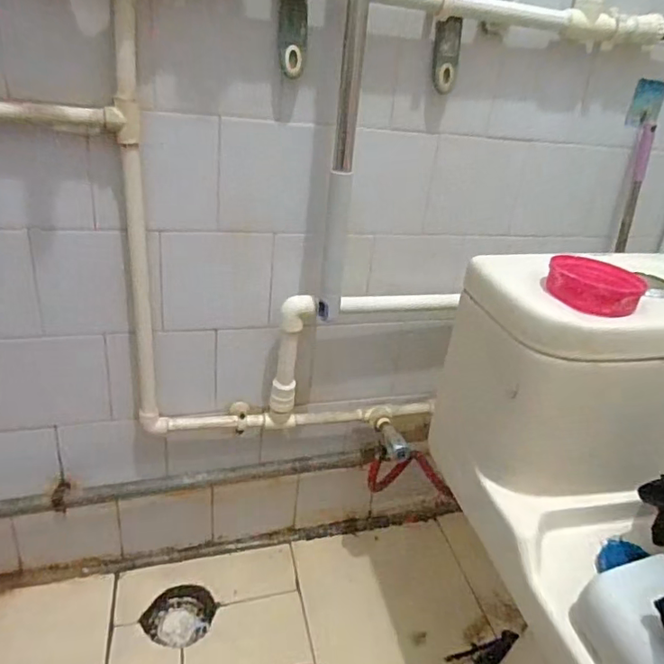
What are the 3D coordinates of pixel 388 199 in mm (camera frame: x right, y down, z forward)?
(83, -194, 761)

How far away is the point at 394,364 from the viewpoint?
904mm

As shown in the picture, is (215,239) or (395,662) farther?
(395,662)

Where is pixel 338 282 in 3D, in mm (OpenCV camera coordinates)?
(9, -68, 715)

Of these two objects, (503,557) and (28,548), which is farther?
(28,548)

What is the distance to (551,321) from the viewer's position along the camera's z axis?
50.8 centimetres

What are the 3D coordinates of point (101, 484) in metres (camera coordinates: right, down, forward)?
(-0.353, 0.231, 0.849)

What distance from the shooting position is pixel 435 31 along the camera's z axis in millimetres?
656

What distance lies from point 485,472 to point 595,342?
0.195 metres

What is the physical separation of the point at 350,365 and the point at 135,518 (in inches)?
17.43

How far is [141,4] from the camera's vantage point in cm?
55.2

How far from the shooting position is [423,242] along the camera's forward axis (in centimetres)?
81.5

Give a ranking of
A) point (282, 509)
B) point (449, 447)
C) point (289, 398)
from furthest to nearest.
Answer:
point (282, 509)
point (289, 398)
point (449, 447)

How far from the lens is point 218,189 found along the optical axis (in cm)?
68.6

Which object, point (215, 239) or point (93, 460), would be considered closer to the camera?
point (215, 239)

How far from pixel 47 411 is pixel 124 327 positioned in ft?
0.581

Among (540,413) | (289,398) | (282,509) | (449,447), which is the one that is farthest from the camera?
(282,509)

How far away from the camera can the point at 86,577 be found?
3.037 ft

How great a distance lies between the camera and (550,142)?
756 millimetres

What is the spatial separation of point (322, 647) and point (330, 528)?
207 millimetres

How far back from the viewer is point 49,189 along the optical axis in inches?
25.05

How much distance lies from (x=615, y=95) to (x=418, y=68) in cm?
32.9

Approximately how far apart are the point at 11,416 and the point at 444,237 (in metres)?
0.681
